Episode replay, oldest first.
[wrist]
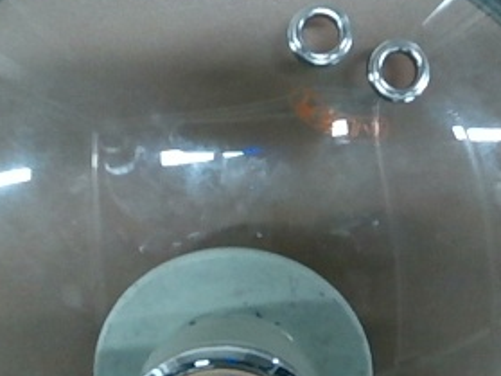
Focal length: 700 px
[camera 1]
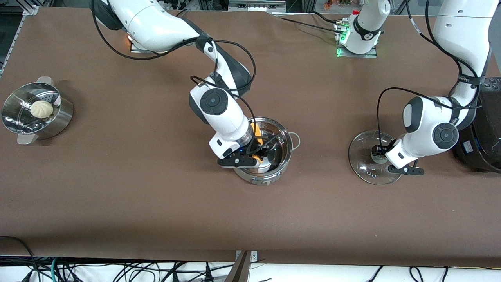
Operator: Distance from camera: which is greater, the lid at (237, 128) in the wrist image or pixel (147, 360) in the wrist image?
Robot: The lid at (237, 128) in the wrist image.
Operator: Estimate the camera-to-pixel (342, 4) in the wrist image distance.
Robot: 18.5 centimeters.
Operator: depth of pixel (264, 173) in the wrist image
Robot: 19.9 centimeters.
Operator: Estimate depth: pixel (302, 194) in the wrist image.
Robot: 20.0 centimeters.
